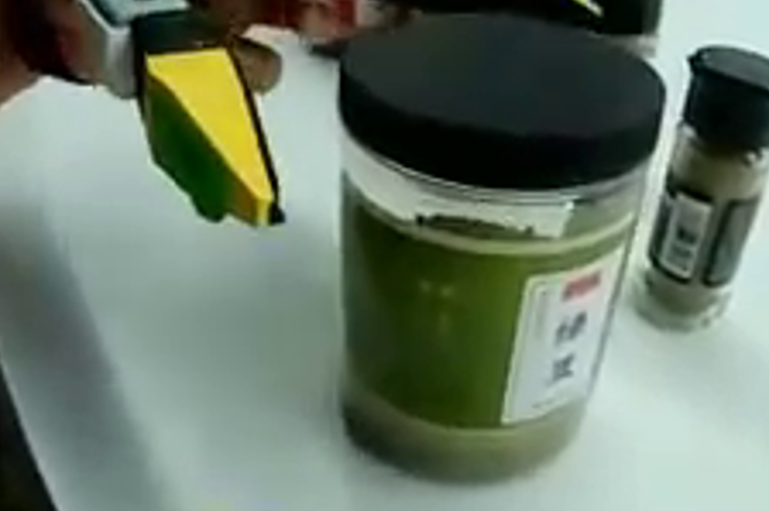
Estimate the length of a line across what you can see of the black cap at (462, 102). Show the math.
True size: about 7.7 cm
Opposite edges: (341, 102), (664, 102)
Size in pixels = 664 - 341 = 323 px
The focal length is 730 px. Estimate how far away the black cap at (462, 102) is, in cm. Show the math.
Distance = focal length * true size / size in pixels = 730 * 7.7 / 323 = 17.4 cm
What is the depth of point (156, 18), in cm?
16.3
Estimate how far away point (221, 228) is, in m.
0.31
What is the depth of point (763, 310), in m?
0.30
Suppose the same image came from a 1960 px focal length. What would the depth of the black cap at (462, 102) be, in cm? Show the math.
Distance = focal length * true size / size in pixels = 1960 * 7.7 / 323 = 46.7 cm
